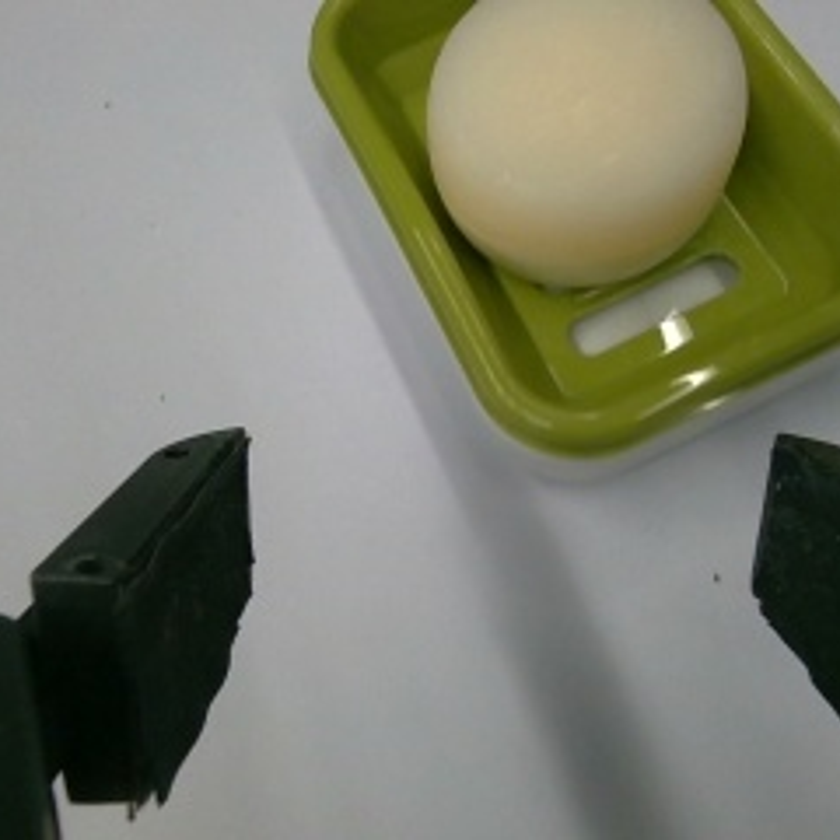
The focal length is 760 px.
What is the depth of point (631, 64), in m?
0.14
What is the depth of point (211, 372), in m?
0.19
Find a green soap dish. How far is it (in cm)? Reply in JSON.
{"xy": [831, 211], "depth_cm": 15.9}
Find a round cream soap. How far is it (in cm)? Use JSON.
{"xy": [589, 134], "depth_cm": 14.2}
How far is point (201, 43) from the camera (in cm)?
22.7
